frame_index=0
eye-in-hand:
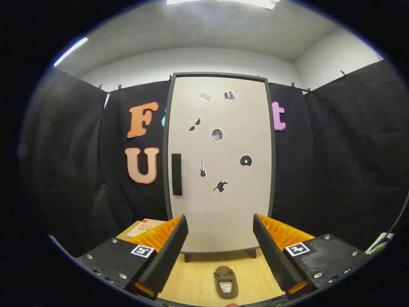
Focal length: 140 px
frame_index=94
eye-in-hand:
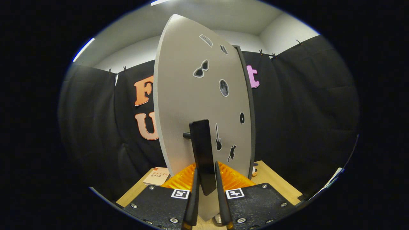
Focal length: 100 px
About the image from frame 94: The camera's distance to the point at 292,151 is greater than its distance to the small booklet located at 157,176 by 0.160 m.
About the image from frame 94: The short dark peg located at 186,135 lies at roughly 0.137 m from the camera.
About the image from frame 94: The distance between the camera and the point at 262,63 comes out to 0.738 m.
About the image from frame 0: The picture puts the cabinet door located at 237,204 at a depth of 0.412 m.
